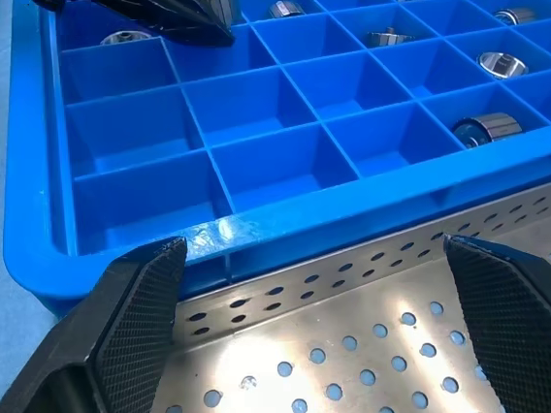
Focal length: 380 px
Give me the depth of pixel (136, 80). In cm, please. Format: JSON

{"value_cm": 22.7}

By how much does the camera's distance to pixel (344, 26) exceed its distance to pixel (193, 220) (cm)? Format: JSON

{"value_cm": 7.4}

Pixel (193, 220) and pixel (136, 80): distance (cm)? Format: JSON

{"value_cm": 10.3}

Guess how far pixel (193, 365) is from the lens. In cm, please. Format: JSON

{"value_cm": 15.4}

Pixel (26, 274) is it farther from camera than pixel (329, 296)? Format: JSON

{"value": false}

